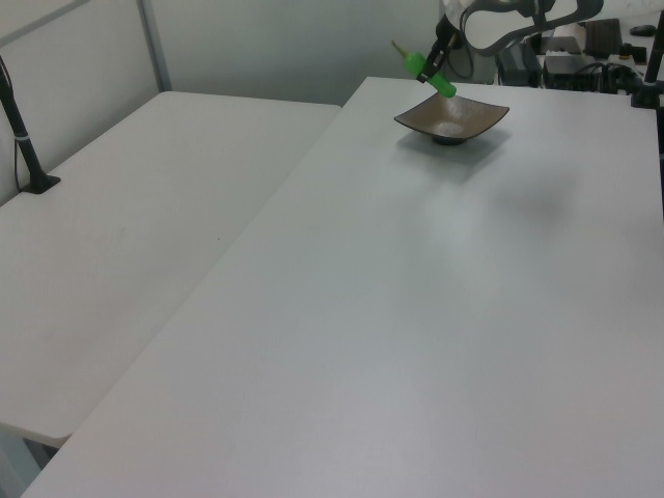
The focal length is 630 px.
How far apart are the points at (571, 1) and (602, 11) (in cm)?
5.2
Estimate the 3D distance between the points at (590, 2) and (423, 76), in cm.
46.7
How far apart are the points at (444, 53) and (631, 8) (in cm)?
41.8
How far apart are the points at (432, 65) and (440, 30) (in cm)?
7.3
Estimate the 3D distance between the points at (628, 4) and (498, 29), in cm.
21.1
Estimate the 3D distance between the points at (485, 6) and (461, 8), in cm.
13.1
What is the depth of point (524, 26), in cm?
109.3
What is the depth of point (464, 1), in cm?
124.0
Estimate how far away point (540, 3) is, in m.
1.059
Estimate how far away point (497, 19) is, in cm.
111.5
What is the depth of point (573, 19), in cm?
103.9
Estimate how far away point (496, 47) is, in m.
1.147
